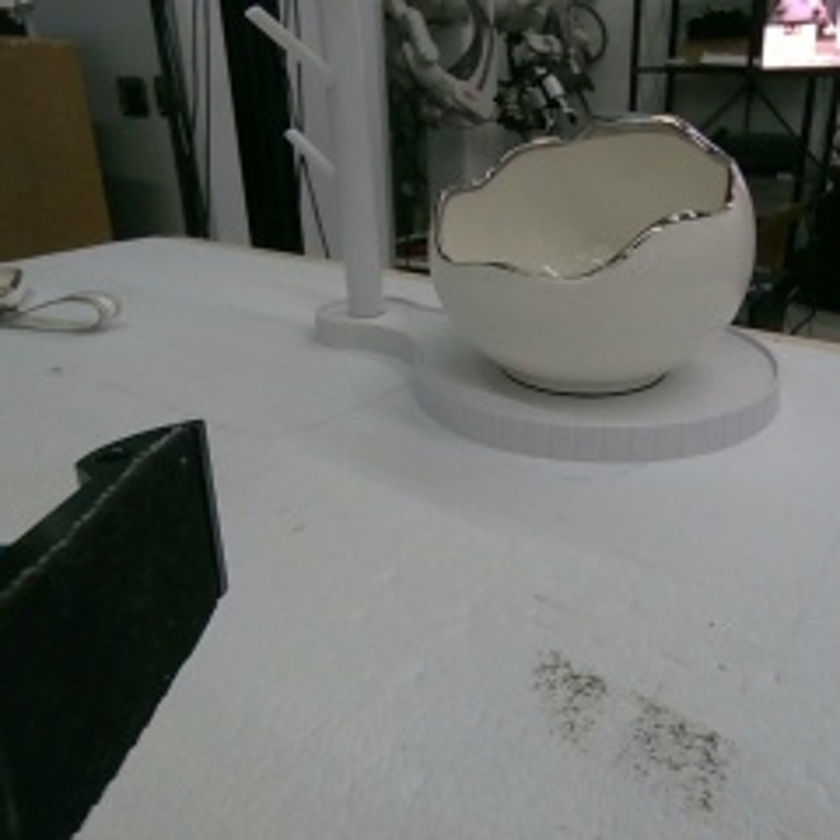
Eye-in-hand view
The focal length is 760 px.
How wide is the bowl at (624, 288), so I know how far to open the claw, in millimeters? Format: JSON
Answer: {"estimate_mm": 122}
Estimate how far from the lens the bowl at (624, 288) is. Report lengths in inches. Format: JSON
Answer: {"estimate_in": 10.6}
